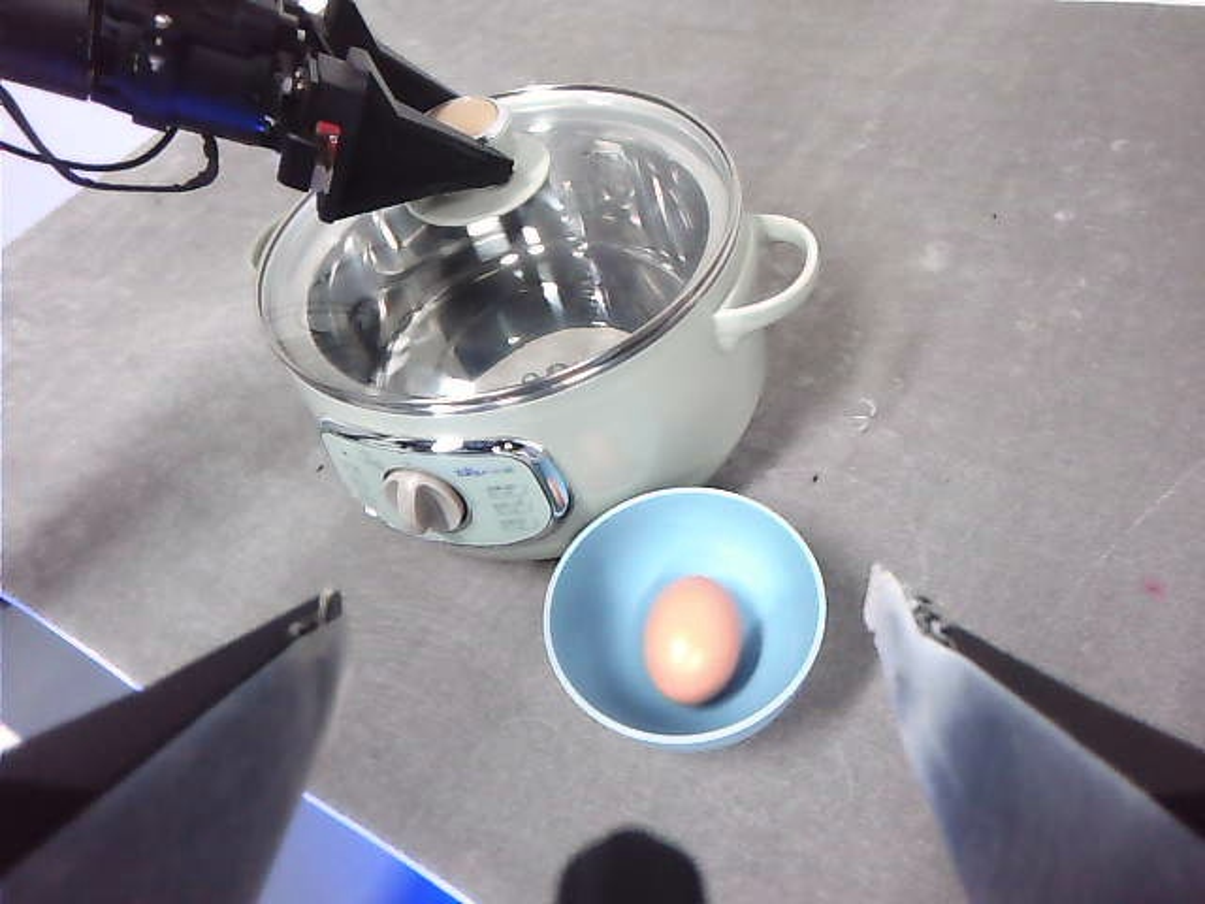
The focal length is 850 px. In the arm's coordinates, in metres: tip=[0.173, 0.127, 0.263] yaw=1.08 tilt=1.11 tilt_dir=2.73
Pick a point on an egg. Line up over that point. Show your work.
Egg: pixel (691, 629)
Going straight down, the gripper lands: below the picture
Offset right in the picture ≈ 0.002 m
Offset up in the picture ≈ 0.118 m
Picture right, in the arm's axes = (cos(yaw), sin(yaw)) = (cos(1.08), sin(1.08)) = (0.471, 0.882)
Picture up, in the arm's axes = (-sin(yaw), cos(yaw)) = (-0.882, 0.471)
Move = offset right · picture right + offset up · picture up = 0.002 · (0.471, 0.882) + 0.118 · (-0.882, 0.471) = (-0.103, 0.057) m
Target = tip + move = (0.173, 0.127) + (-0.103, 0.057) = (0.070, 0.184) m
Distance to move = √((-0.103)² + 0.057²) = 0.118 m
Lined up already (within 0.02 m)? 0.118 ≥ 0.02, so no
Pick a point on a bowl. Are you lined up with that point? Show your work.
Bowl: pixel (667, 535)
Going straight down, the gripper lands: below the picture
Offset right in the picture ≈ -0.008 m
Offset up in the picture ≈ 0.172 m
Picture right, in the arm's axes = (cos(yaw), sin(yaw)) = (cos(1.08), sin(1.08)) = (0.471, 0.882)
Picture up, in the arm's axes = (-sin(yaw), cos(yaw)) = (-0.882, 0.471)
Move = offset right · picture right + offset up · picture up = -0.008 · (0.471, 0.882) + 0.172 · (-0.882, 0.471) = (-0.155, 0.074) m
Target = tip + move = (0.173, 0.127) + (-0.155, 0.074) = (0.018, 0.201) m
Distance to move = √((-0.155)² + 0.074²) = 0.172 m
Lined up (within 0.02 m)? 0.172 ≥ 0.02, so no
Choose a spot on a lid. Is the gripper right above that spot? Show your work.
Lid: pixel (428, 306)
Going straight down, the gripper lands: below the picture
Offset right in the picture ≈ -0.143 m
Offset up in the picture ≈ 0.331 m
Picture right, in the arm's axes = (cos(yaw), sin(yaw)) = (cos(1.08), sin(1.08)) = (0.471, 0.882)
Picture up, in the arm's axes = (-sin(yaw), cos(yaw)) = (-0.882, 0.471)
Move = offset right · picture right + offset up · picture up = -0.143 · (0.471, 0.882) + 0.331 · (-0.882, 0.471) = (-0.359, 0.030) m
Target = tip + move = (0.173, 0.127) + (-0.359, 0.030) = (-0.186, 0.157) m
Distance to move = √((-0.359)² + 0.030²) = 0.360 m
Lined up (within 0.02 m)? 0.360 ≥ 0.02, so no
